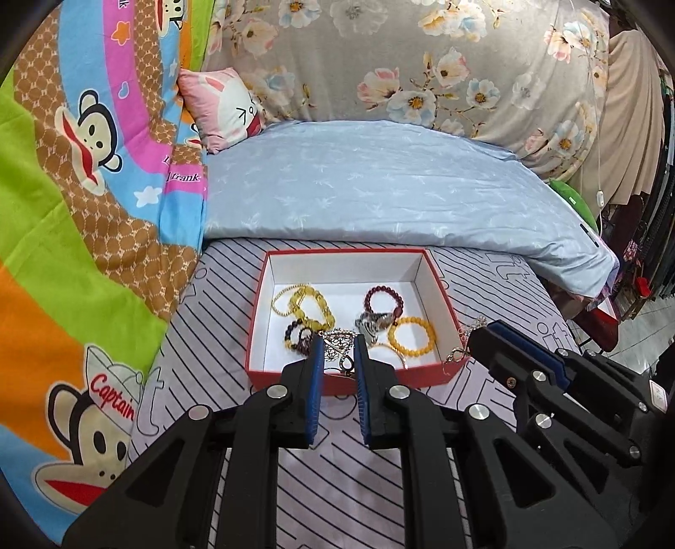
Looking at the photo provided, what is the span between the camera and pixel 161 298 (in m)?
0.378

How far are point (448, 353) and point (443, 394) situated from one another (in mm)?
51

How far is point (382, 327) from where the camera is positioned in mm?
332

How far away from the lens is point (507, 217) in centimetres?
53.9

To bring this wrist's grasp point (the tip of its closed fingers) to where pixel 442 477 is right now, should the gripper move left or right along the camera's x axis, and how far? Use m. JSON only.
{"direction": "right", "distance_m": 0.025}

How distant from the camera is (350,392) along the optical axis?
262 millimetres

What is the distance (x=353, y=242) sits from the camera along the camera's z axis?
471 millimetres

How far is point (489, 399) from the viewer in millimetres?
258

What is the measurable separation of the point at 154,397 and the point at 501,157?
4.679 feet

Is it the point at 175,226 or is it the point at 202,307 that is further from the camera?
the point at 175,226

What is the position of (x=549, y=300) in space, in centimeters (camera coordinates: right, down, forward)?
(41.6, 5.2, 38.1)

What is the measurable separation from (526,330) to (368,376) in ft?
1.257

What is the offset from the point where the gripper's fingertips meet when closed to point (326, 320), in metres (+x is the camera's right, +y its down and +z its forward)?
(-0.014, 0.026, 0.208)

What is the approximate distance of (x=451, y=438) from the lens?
0.207ft

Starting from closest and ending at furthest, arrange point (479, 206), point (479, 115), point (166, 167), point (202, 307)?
1. point (202, 307)
2. point (166, 167)
3. point (479, 206)
4. point (479, 115)

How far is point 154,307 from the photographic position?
35.8 centimetres

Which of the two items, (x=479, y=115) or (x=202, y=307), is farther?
(x=479, y=115)

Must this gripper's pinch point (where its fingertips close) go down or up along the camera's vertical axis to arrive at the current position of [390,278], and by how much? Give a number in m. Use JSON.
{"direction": "up", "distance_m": 0.029}

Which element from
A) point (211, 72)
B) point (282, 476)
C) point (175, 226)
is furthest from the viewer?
point (211, 72)

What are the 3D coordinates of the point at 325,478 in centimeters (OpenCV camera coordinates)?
(-1.2, 20.3, 20.0)

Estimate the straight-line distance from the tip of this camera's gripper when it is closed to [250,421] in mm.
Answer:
72

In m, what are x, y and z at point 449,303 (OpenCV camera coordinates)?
(0.133, 0.035, 0.289)

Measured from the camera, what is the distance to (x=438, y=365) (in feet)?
0.763

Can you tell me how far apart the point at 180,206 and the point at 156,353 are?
29.4 cm

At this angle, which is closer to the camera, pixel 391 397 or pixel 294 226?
pixel 391 397

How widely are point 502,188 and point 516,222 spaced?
23.4cm

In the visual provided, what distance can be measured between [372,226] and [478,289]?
0.711ft
